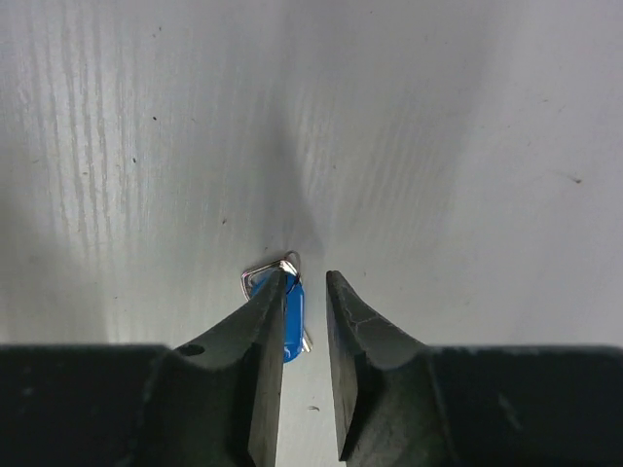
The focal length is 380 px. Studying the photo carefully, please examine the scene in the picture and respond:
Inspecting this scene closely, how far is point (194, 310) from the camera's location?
0.16 meters

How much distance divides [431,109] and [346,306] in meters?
0.09

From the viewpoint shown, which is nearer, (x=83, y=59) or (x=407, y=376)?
(x=407, y=376)

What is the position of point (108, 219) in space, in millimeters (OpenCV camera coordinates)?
(-74, -6, 137)

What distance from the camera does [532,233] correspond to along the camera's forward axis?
7.05 inches

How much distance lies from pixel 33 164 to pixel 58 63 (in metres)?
0.03

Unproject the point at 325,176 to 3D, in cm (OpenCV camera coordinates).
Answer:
(0.5, -2.3, 14.7)

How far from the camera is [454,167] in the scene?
0.16 m

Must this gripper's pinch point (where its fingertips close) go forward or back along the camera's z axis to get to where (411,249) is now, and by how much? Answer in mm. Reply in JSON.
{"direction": "forward", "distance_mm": 19}

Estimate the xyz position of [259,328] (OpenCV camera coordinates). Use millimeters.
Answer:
(-12, 22, 90)

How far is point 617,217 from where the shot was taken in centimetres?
18.6

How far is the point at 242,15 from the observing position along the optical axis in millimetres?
120

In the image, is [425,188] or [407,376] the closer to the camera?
[407,376]

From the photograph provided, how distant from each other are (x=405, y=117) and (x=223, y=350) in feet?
0.36

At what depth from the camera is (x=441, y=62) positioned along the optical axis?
5.47 inches

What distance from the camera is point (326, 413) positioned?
201mm

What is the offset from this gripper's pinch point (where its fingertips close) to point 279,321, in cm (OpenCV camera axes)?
(-0.9, 1.4, -1.6)

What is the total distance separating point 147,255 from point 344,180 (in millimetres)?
81

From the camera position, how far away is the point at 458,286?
18.3 centimetres

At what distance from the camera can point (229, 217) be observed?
0.15 m

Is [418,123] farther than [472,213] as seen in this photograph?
No

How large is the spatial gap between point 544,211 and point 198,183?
155 millimetres

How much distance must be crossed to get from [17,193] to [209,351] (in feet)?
0.34

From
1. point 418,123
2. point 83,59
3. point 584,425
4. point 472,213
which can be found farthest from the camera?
point 472,213

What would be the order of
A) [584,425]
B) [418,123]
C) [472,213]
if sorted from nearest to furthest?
[584,425], [418,123], [472,213]

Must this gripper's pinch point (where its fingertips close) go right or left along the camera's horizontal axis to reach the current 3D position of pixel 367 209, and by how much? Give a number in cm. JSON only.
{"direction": "right", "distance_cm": 2.5}

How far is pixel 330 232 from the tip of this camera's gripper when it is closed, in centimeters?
2.2
